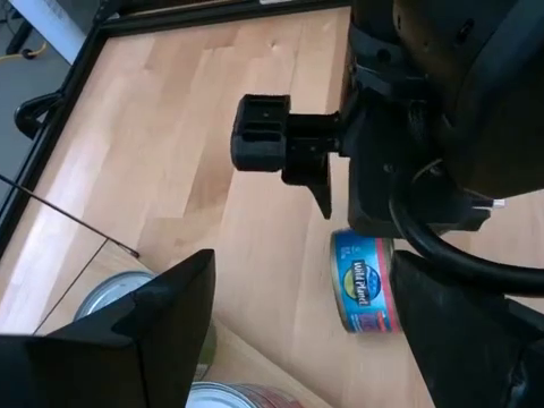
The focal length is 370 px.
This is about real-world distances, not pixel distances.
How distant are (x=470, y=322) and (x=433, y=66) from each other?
0.238ft

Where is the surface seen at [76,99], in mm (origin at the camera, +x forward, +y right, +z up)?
(551, -297, 159)

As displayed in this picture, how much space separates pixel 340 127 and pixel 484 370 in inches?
6.18

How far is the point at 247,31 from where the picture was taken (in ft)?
1.701

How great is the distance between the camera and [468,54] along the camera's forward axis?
0.089 metres

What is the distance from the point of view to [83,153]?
494mm

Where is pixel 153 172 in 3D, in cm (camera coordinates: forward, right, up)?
(44.5, -14.4, 3.8)

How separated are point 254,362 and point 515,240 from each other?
0.235m

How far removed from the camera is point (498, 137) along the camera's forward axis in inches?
3.82

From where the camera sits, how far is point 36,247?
17.37 inches

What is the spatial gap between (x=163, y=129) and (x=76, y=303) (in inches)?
9.31

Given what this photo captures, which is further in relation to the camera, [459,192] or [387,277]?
[387,277]

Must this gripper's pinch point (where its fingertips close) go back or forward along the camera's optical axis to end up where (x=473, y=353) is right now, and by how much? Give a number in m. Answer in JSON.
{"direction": "back", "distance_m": 0.040}

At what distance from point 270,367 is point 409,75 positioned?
0.711ft

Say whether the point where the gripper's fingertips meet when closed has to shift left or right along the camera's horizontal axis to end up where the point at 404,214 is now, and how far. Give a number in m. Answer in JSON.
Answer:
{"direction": "right", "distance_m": 0.033}

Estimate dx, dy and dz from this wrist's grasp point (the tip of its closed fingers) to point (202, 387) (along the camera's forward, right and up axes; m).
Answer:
(0.075, -0.044, -0.073)

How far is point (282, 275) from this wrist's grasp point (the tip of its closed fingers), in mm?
239

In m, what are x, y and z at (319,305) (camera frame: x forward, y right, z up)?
(0.322, 0.041, -0.089)

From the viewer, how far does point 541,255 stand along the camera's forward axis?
0.963ft

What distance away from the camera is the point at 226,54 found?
0.507 m

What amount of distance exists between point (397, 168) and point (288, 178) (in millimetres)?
84

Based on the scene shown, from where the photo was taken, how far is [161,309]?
0.224ft

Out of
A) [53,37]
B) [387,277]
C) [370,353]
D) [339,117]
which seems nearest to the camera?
[339,117]

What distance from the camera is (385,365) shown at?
0.943ft

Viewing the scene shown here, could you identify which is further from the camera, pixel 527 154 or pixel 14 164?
pixel 14 164

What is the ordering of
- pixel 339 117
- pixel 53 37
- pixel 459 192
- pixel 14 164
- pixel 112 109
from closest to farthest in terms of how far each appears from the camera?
pixel 459 192
pixel 339 117
pixel 112 109
pixel 53 37
pixel 14 164

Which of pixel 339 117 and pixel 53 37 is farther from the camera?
pixel 53 37
